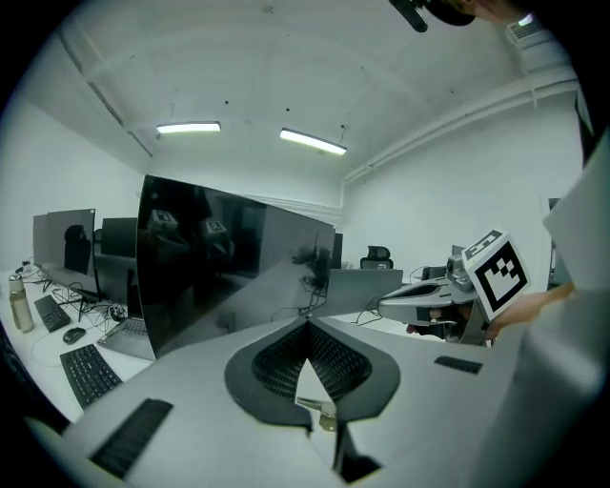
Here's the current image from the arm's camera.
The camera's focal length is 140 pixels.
**Question:** Does pixel (292, 121) lie farther from the camera than pixel (337, 176)?
**Answer:** no

**Question:** Tell me how far into the scene pixel (353, 127) sits, measured from the camera. Give it in m.
**Answer:** 2.24 metres

**Question:** What is the direct line distance between pixel (353, 127) and pixel (325, 111) in m?
**Answer:** 0.63 metres

**Question:** Tell me how far into the scene pixel (212, 300) sits, measured from the camera. Give it in m.
**Answer:** 0.25 metres

**Question:** Looking at this photo, is pixel (390, 192) farther from the camera than pixel (325, 111)?
**Answer:** yes

**Question:** Give the depth of pixel (349, 253) relative to the camera. Give it in m.
**Answer:** 3.68 metres

**Question:** distance from pixel (212, 300) to pixel (292, 121) in m?
**Answer:** 3.20 metres

